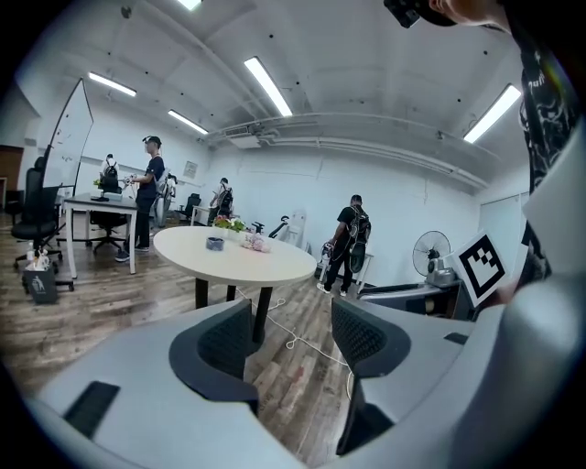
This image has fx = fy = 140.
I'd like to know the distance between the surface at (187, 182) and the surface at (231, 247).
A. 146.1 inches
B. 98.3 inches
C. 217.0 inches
C
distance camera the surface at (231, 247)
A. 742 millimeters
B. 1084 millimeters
A
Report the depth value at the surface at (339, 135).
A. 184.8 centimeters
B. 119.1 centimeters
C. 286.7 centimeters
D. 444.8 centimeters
C
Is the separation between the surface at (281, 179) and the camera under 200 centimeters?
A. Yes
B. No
B
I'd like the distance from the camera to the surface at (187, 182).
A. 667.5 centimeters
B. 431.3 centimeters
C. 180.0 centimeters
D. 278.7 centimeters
B
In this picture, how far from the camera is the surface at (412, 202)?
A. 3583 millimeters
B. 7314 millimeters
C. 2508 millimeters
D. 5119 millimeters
C
